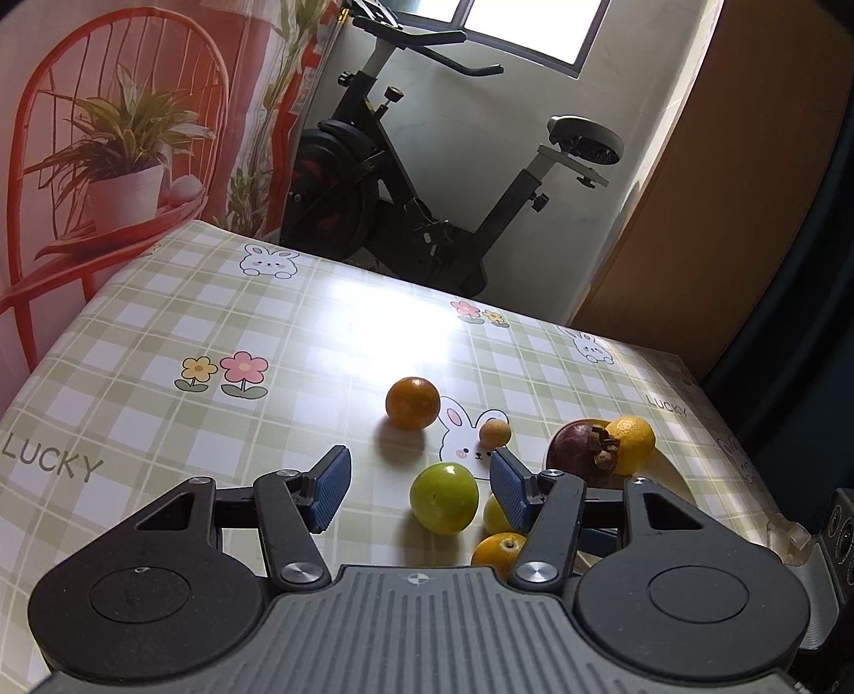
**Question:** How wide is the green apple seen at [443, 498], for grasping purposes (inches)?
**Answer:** The green apple seen at [443, 498]: about 1.8 in.

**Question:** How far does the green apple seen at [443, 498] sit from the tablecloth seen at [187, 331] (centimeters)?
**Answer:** Around 26.4 cm, point to point.

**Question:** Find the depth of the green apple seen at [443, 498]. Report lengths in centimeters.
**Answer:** 23.6 cm from the camera.

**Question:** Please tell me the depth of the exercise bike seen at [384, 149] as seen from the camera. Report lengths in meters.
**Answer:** Close to 1.048 m.

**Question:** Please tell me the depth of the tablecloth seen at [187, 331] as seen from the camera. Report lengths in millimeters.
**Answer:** The camera is 319 mm from the tablecloth seen at [187, 331].

